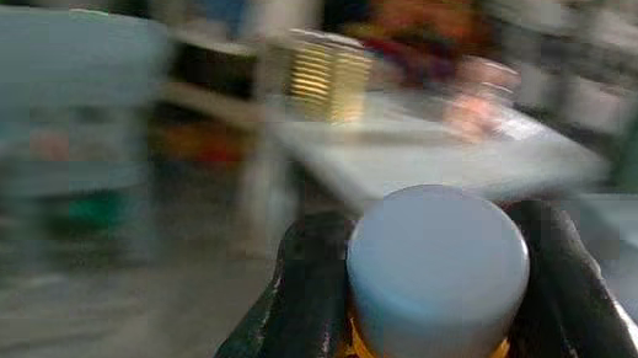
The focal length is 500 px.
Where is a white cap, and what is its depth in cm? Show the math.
Pixel: (437, 256)
Endpoints: (349, 250), (513, 315)
Size in pixels = √((513 - 349)² + (315 - 250)²) = 176 px
Physical size ≈ 2.6 cm
Depth = focal length · physical size / size in pixels = 500 · 2.6 / 176 = 7.4 cm
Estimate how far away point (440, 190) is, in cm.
8.5
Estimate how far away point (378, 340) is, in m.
0.076
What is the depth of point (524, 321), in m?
0.077
